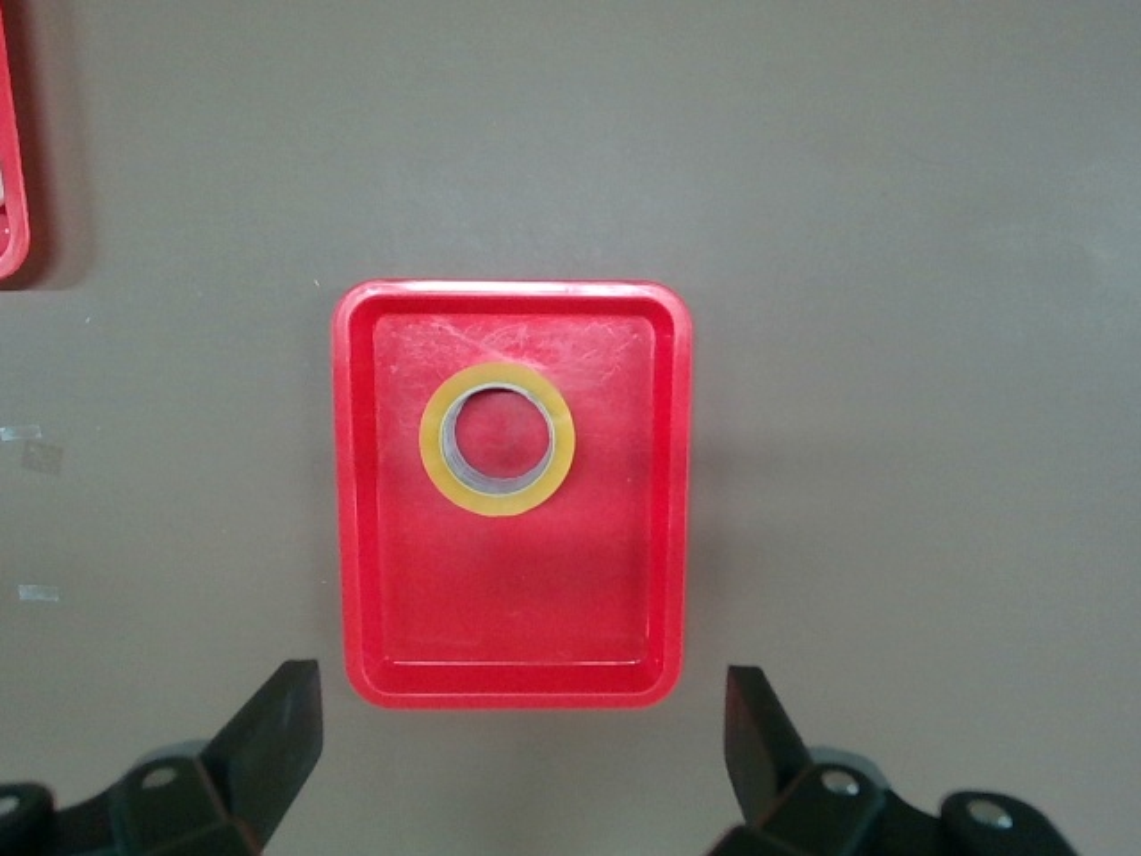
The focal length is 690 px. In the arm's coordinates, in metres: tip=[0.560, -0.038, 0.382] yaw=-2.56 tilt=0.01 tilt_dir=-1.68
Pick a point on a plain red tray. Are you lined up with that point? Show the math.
Plain red tray: at (553, 605)
Going straight down, the gripper lands at: (551, 465)
Error right in the picture ~ -0.002 m
Error up in the picture ~ -0.125 m
Picture right, in the arm's axes = (cos(yaw), sin(yaw)) = (cos(-2.56), sin(-2.56)) = (-0.836, -0.549)
Picture up, in the arm's axes = (-sin(yaw), cos(yaw)) = (0.549, -0.836)
Move = error right * picture right + error up * picture up = -0.002 * (-0.836, -0.549) + (-0.125) * (0.549, -0.836) = (-0.067, 0.106) m
Target = tip + move = (0.560, -0.038) + (-0.067, 0.106) = (0.493, 0.068) m
Length of the move = sqrt((-0.067)**2 + 0.106**2) = 0.125 m
Lined up (within 0.02 m)? 0.125 >= 0.02, so no
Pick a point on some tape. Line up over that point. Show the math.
Tape: at (476, 491)
Going straight down, the gripper lands at: (551, 465)
Error right in the picture ~ -0.054 m
Error up in the picture ~ -0.017 m
Picture right, in the arm's axes = (cos(yaw), sin(yaw)) = (cos(-2.56), sin(-2.56)) = (-0.836, -0.549)
Picture up, in the arm's axes = (-sin(yaw), cos(yaw)) = (0.549, -0.836)
Move = error right * picture right + error up * picture up = -0.054 * (-0.836, -0.549) + (-0.017) * (0.549, -0.836) = (0.036, 0.044) m
Target = tip + move = (0.560, -0.038) + (0.036, 0.044) = (0.596, 0.006) m
Length of the move = sqrt(0.036**2 + 0.044**2) = 0.057 m
Lined up to begin with (within 0.02 m)? 0.057 >= 0.02, so no
